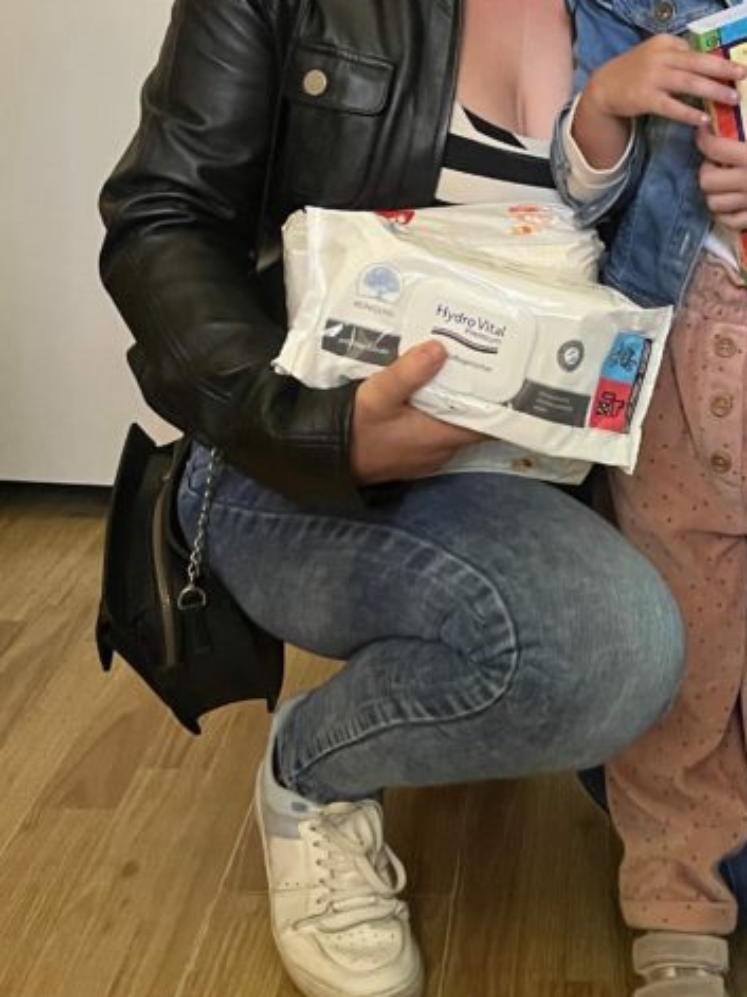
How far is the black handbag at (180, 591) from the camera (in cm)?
119.2
